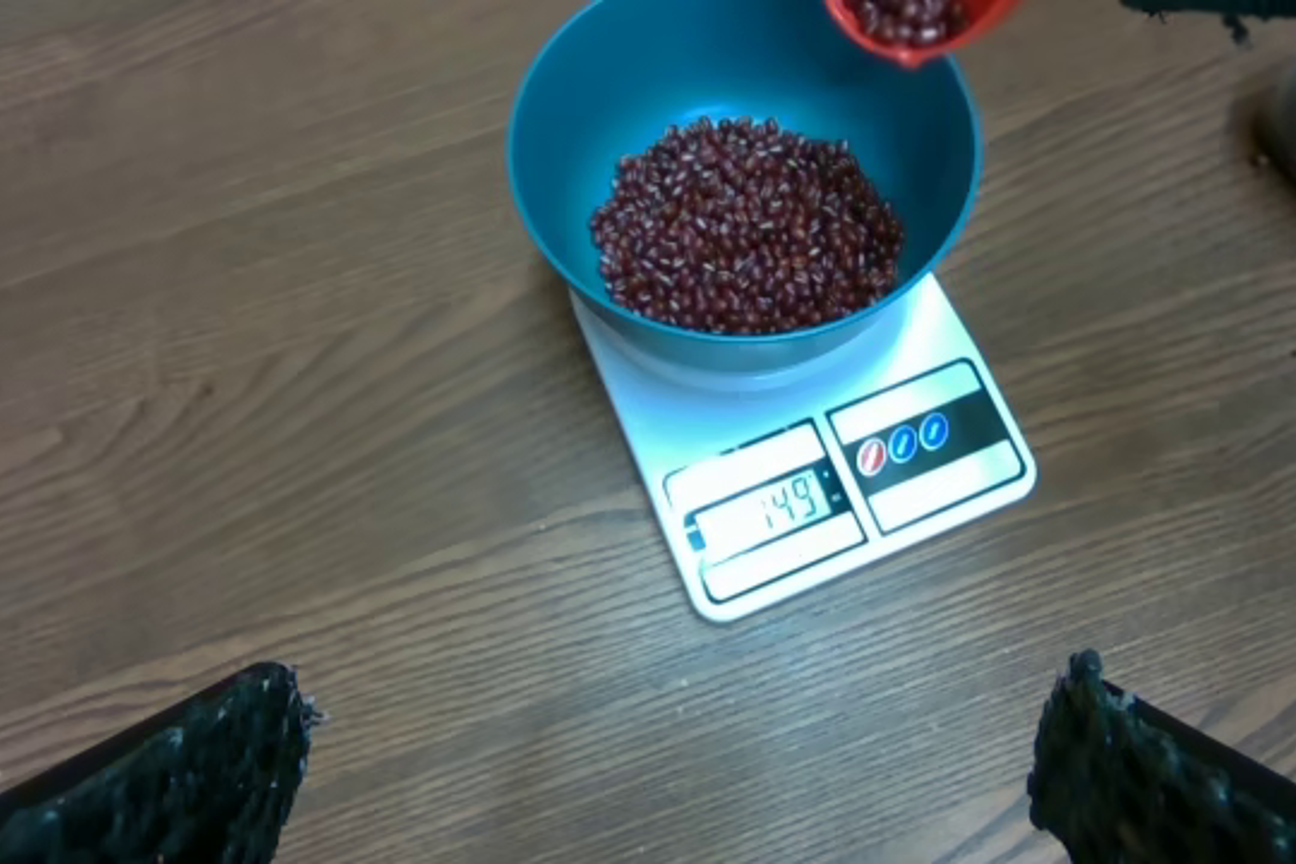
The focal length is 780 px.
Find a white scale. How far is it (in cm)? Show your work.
Position in the image: (822, 459)
Edges: (640, 465), (963, 330)
Size in the image = sqrt((963 - 640)^2 + (465 - 330)^2) = 350 px
Physical size: about 15.0 cm
Distance from the camera = focal length * physical size / size in the image = 780 * 15.0 / 350 = 33.4 cm
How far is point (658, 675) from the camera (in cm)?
31.1
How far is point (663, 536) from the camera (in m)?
0.330
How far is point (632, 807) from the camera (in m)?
0.294
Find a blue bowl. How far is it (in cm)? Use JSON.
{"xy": [651, 63], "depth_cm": 32.7}
